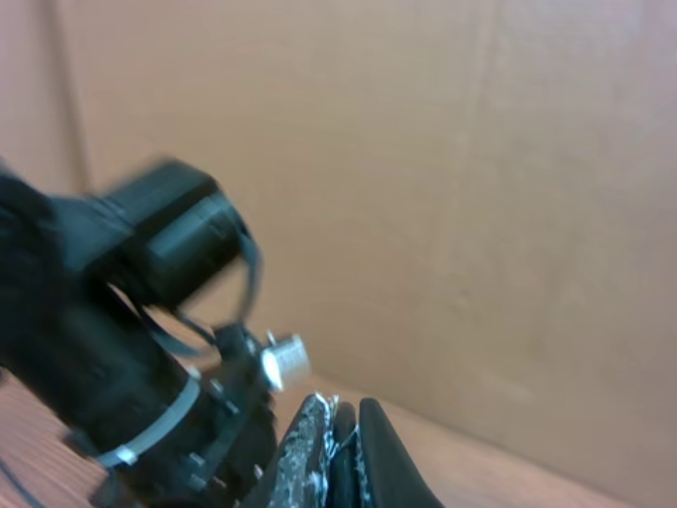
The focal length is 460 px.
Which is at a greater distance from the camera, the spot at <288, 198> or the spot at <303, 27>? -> The spot at <288, 198>.
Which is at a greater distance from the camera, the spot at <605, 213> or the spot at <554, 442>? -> The spot at <554, 442>.
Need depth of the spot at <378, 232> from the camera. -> 0.608 meters.
